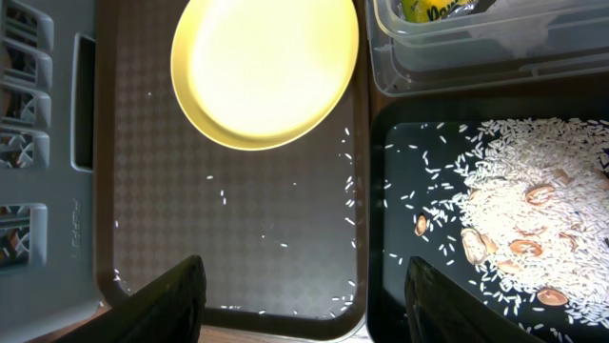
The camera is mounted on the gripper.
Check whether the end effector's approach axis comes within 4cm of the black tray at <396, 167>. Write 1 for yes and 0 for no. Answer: 0
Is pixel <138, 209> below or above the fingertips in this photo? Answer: above
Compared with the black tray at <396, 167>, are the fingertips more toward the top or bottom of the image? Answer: bottom
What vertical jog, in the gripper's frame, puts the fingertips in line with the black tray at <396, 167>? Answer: down by 1.4in
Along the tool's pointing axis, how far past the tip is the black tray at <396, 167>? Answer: 6.5in
